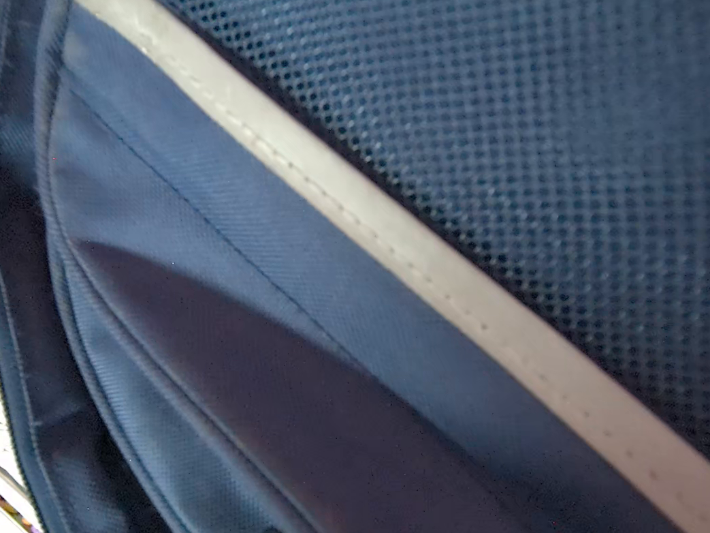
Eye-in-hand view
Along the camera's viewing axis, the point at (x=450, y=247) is 78 mm out.
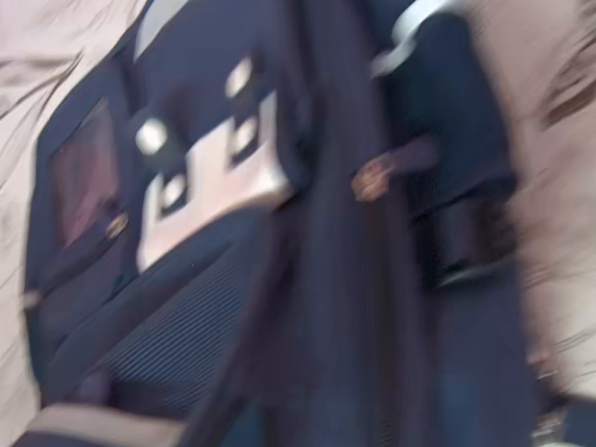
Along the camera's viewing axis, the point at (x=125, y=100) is 340 mm out.
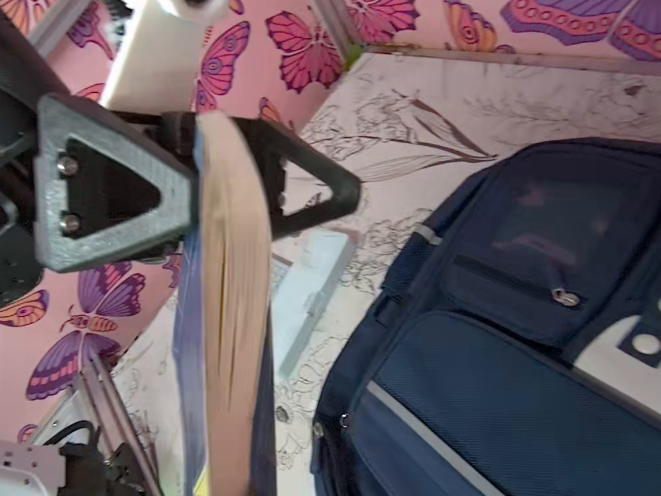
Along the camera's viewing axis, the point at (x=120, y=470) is 579 mm out.
